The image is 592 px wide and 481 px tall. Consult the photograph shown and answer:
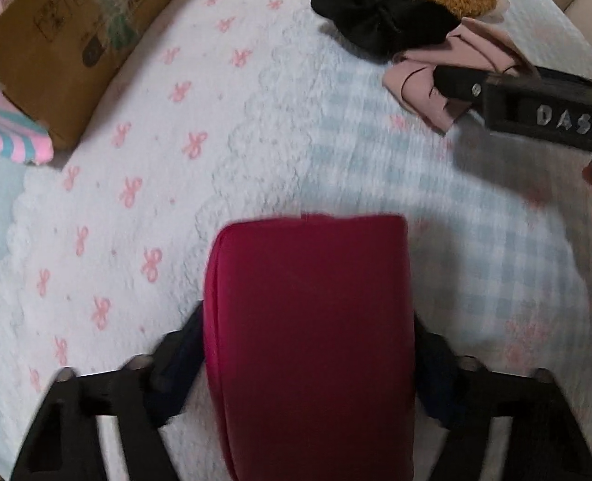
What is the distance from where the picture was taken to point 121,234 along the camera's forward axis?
118mm

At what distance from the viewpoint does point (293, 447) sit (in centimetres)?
7.3

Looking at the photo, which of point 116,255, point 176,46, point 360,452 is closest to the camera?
point 360,452

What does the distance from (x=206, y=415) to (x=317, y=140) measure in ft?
0.426

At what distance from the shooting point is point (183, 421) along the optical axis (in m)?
0.100

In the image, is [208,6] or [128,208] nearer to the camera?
[128,208]

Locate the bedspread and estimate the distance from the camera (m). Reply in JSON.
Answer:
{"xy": [258, 111], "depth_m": 0.124}

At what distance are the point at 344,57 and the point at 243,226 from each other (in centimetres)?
10.8

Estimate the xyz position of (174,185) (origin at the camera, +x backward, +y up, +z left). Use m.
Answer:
(-0.120, 0.025, 0.056)

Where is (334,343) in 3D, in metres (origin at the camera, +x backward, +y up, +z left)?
(-0.080, -0.031, -0.011)

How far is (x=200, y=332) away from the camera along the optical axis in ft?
0.317

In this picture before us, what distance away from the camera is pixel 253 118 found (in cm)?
12.3

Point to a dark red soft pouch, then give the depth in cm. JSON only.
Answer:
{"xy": [310, 343], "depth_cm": 8.1}

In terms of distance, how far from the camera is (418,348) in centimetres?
8.6

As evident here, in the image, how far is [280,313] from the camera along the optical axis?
83mm

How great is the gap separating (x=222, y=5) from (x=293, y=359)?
0.692 feet

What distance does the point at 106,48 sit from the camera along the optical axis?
11.7cm

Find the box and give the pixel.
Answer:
[70,43]

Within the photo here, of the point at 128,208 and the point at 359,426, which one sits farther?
the point at 128,208

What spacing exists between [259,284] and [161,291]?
0.181 feet
